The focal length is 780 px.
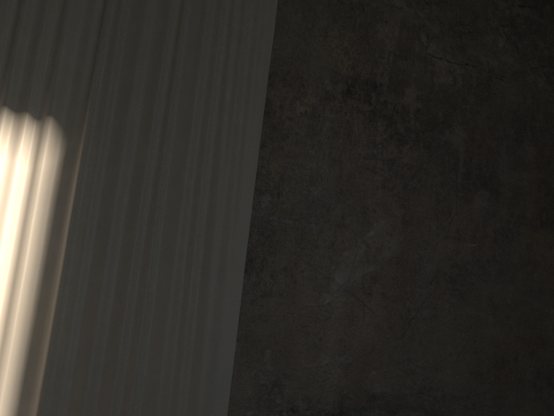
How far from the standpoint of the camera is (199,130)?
7639 millimetres

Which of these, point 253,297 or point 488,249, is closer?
point 253,297

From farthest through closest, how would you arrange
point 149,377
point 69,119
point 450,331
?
point 450,331 > point 69,119 > point 149,377

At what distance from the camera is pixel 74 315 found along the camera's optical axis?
266 inches

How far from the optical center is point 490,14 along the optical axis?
9232 millimetres

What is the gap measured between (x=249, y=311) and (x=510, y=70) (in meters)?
4.21

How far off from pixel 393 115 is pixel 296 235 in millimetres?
1773

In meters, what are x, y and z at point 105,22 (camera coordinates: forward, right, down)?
(7.63, -1.58, -1.69)

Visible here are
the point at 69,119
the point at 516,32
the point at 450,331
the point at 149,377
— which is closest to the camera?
the point at 149,377

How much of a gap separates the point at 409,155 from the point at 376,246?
110 cm

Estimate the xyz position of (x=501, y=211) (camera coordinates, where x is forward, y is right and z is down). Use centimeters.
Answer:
(849, 243, 4)

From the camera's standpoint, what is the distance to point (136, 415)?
664cm

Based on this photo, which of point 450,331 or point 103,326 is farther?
point 450,331

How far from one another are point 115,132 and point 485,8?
4.54 m

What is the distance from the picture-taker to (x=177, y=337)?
6943 millimetres

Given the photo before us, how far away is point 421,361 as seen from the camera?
302 inches

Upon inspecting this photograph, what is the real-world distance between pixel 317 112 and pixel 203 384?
3058 millimetres

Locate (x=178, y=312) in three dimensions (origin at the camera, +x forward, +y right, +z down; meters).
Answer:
(7.02, -0.88, 0.94)

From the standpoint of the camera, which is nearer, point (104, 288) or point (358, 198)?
point (104, 288)

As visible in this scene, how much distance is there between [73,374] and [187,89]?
290 cm

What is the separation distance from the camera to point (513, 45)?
9192mm

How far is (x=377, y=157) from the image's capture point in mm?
8262

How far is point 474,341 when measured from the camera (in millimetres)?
7912
